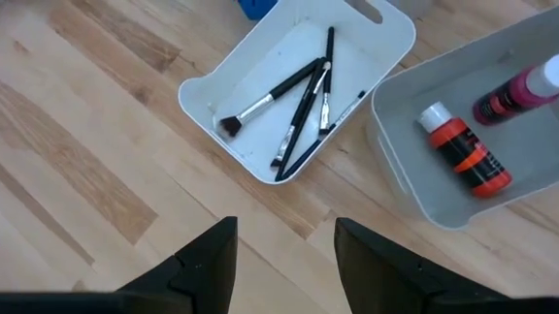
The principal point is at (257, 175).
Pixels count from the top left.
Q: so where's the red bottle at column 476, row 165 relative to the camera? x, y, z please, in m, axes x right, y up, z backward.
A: (0.205, 0.011, -0.294)
